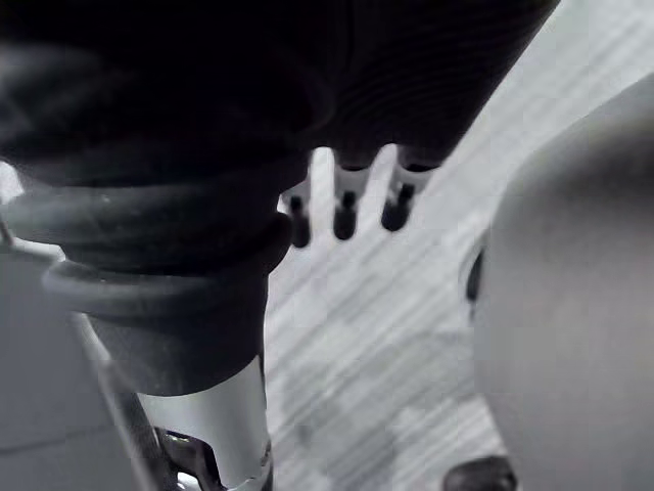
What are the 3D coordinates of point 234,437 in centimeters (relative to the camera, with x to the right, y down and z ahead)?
(-2.5, 5.4, 9.2)

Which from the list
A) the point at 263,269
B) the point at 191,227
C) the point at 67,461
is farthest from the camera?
the point at 67,461

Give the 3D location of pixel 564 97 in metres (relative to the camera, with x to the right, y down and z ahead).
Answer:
(0.398, -0.259, 0.496)

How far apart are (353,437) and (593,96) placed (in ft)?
2.31

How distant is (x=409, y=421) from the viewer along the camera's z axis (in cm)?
54.1

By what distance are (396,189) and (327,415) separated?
538mm

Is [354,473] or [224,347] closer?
[224,347]

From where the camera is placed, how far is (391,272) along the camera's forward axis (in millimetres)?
578

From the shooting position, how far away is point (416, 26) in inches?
2.19

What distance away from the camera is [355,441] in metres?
0.57

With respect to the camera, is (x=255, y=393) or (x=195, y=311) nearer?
(x=195, y=311)

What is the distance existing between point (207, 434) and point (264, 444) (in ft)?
0.10

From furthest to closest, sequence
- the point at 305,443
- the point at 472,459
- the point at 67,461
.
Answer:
the point at 305,443 → the point at 472,459 → the point at 67,461

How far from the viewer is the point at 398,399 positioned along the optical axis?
1.810 feet

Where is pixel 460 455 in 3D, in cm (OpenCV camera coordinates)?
(23.5, 33.0, 51.0)

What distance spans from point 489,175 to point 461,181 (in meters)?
0.04

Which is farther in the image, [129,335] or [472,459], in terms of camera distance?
[472,459]

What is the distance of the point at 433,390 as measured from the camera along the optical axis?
0.53 metres

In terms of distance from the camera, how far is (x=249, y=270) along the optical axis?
0.242 ft

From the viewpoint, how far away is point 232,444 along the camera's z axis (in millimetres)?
91

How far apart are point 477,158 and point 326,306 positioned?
385 millimetres

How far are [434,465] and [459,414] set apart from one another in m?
0.10

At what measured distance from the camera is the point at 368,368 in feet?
1.89
